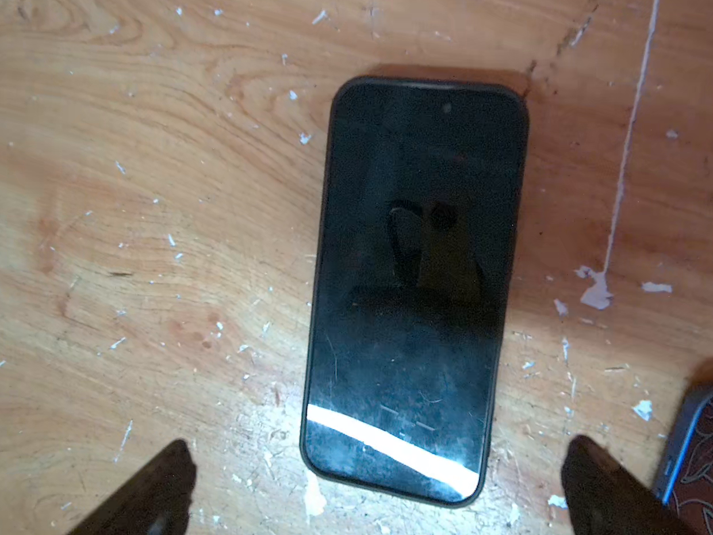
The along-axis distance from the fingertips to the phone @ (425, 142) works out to 8.4 cm.
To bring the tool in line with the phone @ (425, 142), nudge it right.
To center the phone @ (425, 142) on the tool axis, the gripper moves 1.5 cm right and 5.3 cm up.
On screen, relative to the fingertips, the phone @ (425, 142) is higher.
